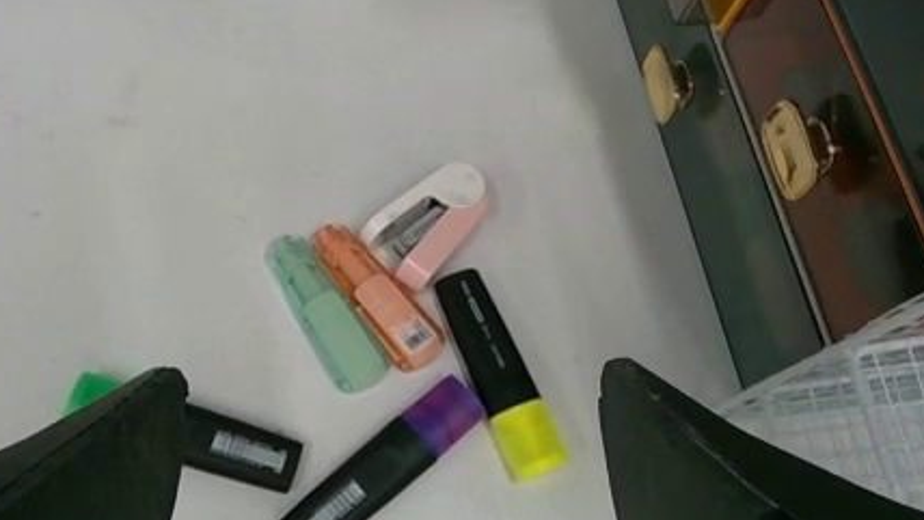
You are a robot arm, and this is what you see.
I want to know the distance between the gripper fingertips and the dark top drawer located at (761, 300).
Something like 29 centimeters.
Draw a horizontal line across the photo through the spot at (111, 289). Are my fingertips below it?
Yes.
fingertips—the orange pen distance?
The fingertips are 25 centimeters from the orange pen.
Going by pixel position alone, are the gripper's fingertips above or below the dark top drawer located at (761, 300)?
The gripper's fingertips appear below the dark top drawer located at (761, 300) in the photo.
